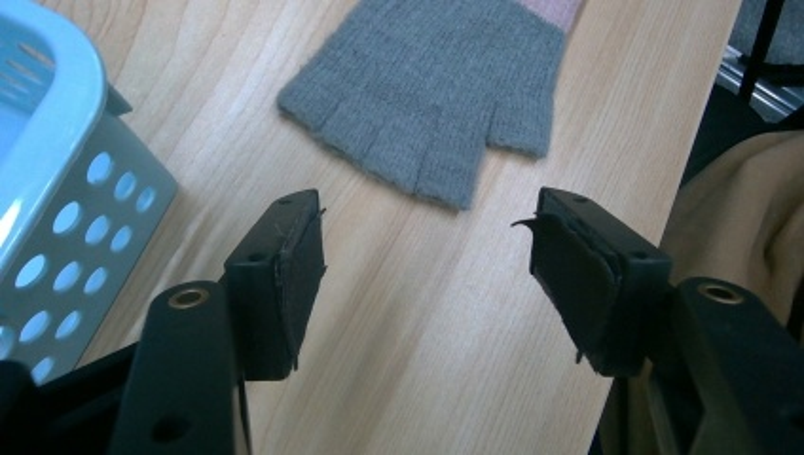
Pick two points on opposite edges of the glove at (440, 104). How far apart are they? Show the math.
True size: about 12.6 cm
Opposite edges: (279, 104), (550, 104)
Apparent size = 550 - 279 = 271 px
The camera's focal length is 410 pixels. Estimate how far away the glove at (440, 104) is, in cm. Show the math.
Distance from the camera = focal length * true size / apparent size = 410 * 12.6 / 271 = 19.1 cm
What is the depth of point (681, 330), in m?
0.067
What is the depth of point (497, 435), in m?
0.164
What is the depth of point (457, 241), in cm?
17.8
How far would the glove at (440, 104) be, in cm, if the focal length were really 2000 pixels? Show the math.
Distance from the camera = focal length * true size / apparent size = 2000 * 12.6 / 271 = 93.0 cm
